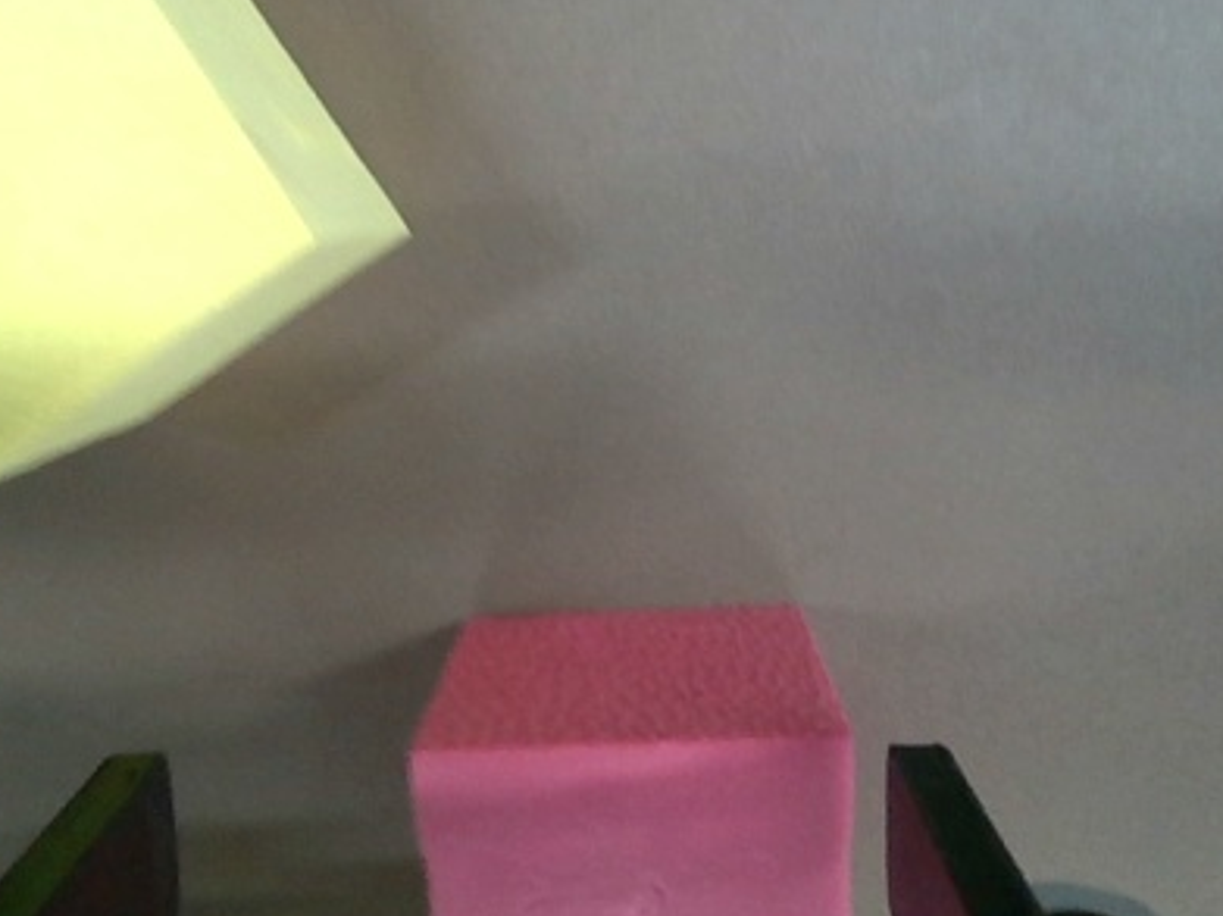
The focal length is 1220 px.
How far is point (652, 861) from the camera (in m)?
0.159
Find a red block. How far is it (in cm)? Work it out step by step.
Position in the image: (627, 845)
Edge pixels: (422, 852), (851, 838)
Size in the image = sqrt((851 - 422)^2 + (852 - 838)^2) = 429 px
Real size ≈ 5.7 cm
Distance = focal length * real size / size in the image = 1220 * 5.7 / 429 = 16.2 cm
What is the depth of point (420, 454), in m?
0.218
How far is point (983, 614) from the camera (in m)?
0.217
